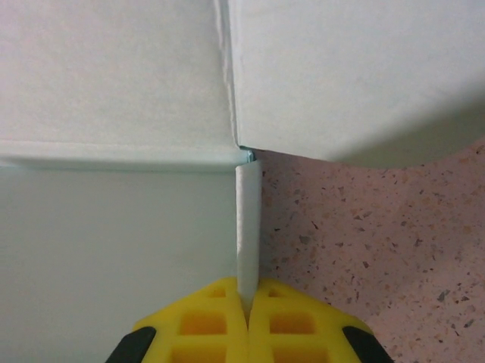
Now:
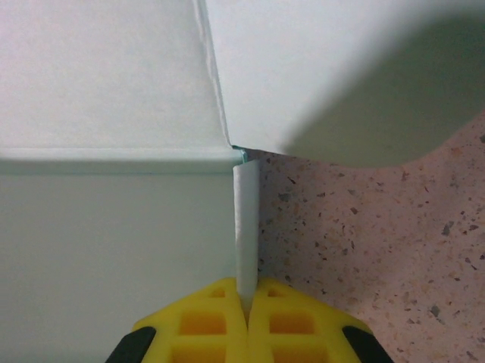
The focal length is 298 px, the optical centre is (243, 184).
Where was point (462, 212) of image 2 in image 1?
[459, 284]
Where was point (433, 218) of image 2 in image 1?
[433, 284]
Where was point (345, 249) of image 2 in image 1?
[350, 298]
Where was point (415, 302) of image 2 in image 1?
[400, 355]
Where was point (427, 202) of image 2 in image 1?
[431, 269]
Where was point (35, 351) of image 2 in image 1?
[17, 347]
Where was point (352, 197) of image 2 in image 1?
[366, 252]
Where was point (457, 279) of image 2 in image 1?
[440, 341]
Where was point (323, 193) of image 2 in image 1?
[342, 243]
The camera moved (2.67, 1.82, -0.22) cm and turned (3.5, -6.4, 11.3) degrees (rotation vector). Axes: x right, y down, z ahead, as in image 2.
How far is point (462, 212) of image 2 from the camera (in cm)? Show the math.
Same point in image 1: (459, 284)
Lens distortion: small
Without the rotation = (459, 284) rotated by (-3.5, 6.4, -11.3) degrees = (539, 262)
Disparity in x = 539 - 462 = 77 px
Pixels from centre = 539 - 243 = 296 px
Depth = (focal length × move right - pixels from centre × move ahead) / disparity = (298 × 2.67 - 296 × (-0.22)) / 77 = (795.66 - (-65.12)) / 77 = 860.78 / 77 = 11.2 cm
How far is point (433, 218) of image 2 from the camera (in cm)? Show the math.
Same point in image 1: (433, 284)
Lens distortion: small
Without the rotation = (433, 284) rotated by (-3.5, 6.4, -11.3) degrees = (508, 267)
Disparity in x = 508 - 433 = 75 px
Pixels from centre = 508 - 243 = 265 px
Depth = (focal length × move right - pixels from centre × move ahead) / disparity = (298 × 2.67 - 265 × (-0.22)) / 75 = (795.66 - (-58.3)) / 75 = 853.96 / 75 = 11.4 cm
